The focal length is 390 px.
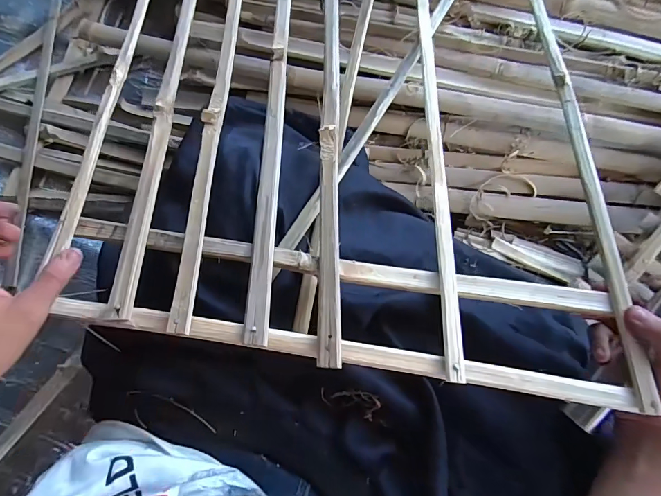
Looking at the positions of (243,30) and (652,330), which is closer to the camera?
(652,330)

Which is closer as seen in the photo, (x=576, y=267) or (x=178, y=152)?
(x=178, y=152)

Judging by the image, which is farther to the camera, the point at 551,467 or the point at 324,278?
the point at 551,467

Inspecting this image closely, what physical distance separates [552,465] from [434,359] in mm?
160

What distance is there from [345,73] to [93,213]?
46.3cm

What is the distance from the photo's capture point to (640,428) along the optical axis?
1.152 feet

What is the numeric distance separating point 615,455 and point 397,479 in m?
0.18

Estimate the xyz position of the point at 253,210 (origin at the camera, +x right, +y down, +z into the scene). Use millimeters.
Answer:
(-76, -37, 367)

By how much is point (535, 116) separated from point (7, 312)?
0.61m

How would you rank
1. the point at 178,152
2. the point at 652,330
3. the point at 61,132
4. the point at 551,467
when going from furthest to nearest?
1. the point at 61,132
2. the point at 178,152
3. the point at 551,467
4. the point at 652,330

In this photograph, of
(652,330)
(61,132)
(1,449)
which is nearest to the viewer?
(652,330)

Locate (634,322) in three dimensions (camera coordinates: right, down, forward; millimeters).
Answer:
(241, 57, 342)

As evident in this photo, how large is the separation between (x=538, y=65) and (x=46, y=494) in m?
0.69

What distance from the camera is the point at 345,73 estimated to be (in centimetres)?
47.2

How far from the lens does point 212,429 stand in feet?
1.19

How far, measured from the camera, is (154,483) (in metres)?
0.32

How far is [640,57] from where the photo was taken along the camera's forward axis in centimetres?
52.9

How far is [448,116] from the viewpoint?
0.55m

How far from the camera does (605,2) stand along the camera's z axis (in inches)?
20.78

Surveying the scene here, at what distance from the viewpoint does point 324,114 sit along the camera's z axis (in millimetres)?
409

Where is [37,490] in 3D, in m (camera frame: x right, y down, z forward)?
(-0.245, 0.200, 0.318)

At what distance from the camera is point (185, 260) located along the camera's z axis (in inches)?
13.04
